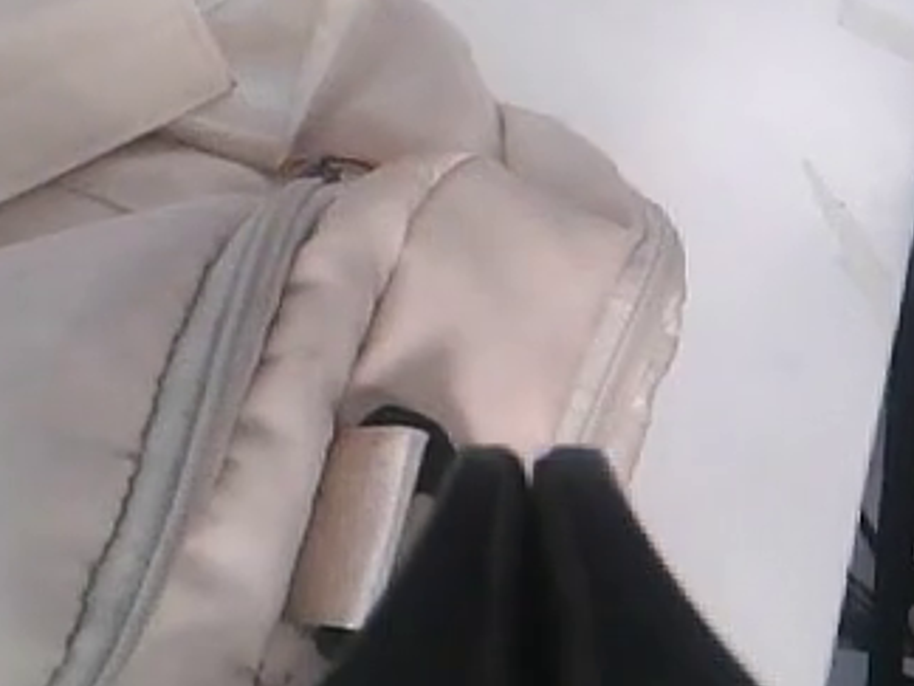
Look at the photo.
Question: The bag located at 80,252: left or right of the hand? Tell me briefly.
Answer: For the bag located at 80,252, it's left.

Question: With 200 millimeters more along my pointing direction, would I still be short of the bag located at 80,252? Answer yes or no.
Answer: no

